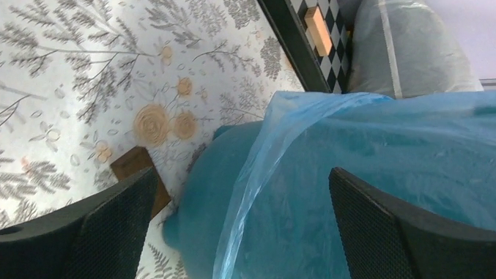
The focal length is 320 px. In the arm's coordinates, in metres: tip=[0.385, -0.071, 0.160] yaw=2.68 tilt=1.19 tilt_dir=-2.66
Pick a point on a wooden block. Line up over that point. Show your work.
Wooden block: at (314, 20)
Where the gripper would land: (80, 152)
Offset right in the picture: about 0.305 m
Offset up in the picture: about 0.168 m
Picture right, in the arm's axes = (cos(yaw), sin(yaw)) = (cos(2.68), sin(2.68)) = (-0.895, 0.445)
Picture up, in the arm's axes = (-sin(yaw), cos(yaw)) = (-0.445, -0.895)
Move = offset right * picture right + offset up * picture up = 0.305 * (-0.895, 0.445) + 0.168 * (-0.445, -0.895) = (-0.348, -0.015) m
Target = tip + move = (0.385, -0.071) + (-0.348, -0.015) = (0.037, -0.086) m
Length of the move = sqrt((-0.348)^2 + (-0.015)^2) = 0.348 m
Lined up to begin with (within 0.02 m)? 0.348 >= 0.02, so no
